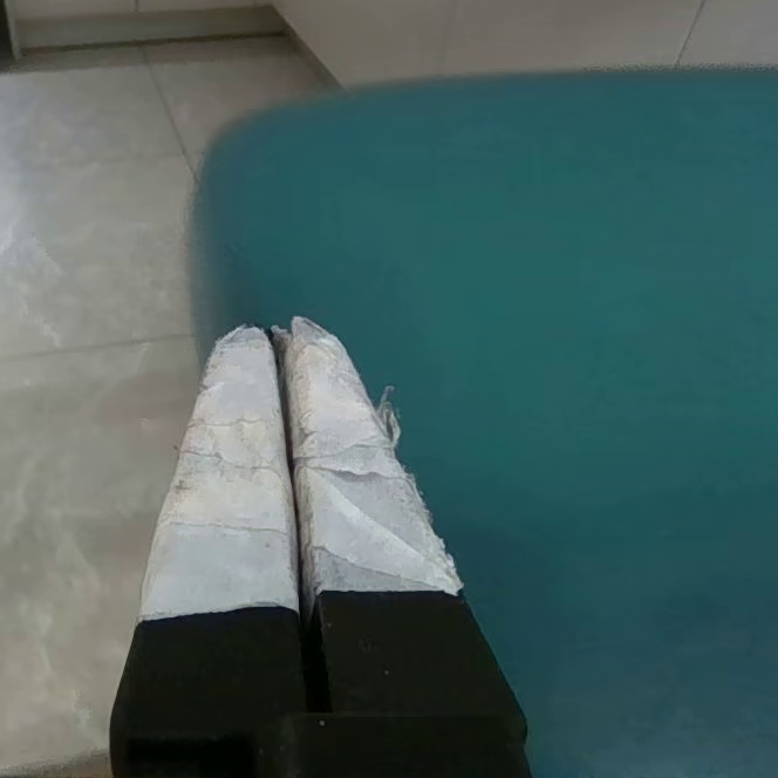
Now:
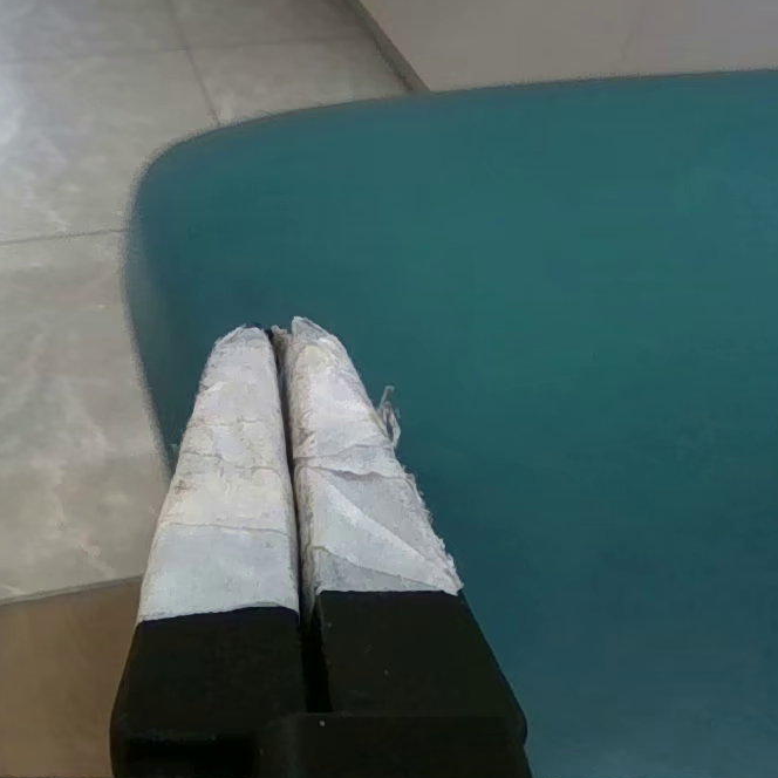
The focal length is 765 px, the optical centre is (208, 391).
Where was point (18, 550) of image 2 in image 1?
out of view
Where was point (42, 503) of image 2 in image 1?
[28, 657]
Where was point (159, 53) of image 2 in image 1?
[159, 158]
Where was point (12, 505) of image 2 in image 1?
out of view
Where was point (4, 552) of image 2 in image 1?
out of view
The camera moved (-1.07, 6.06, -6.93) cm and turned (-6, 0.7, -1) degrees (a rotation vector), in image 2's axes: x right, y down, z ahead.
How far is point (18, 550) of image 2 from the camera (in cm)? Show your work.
In image 1: out of view, so can't triangulate
Depth by eye ≈ 85.4 cm
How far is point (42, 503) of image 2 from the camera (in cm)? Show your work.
In image 1: (28, 657)
Lens distortion: small
With the camera's turn undone = (28, 657) rotated by (6, -0.7, 1) degrees = (20, 568)
Disparity in y = 568 - 503 = 65 px
Pixels from centre = 568 - 391 = 177 px
Depth = (focal length * move down - pixels from centre * move ahead) / disparity = (765 * 6.06 - 177 * (-6.93)) / 65 = (4635.9 - (-1226.61)) / 65 = 5862.51 / 65 = 90.2 cm
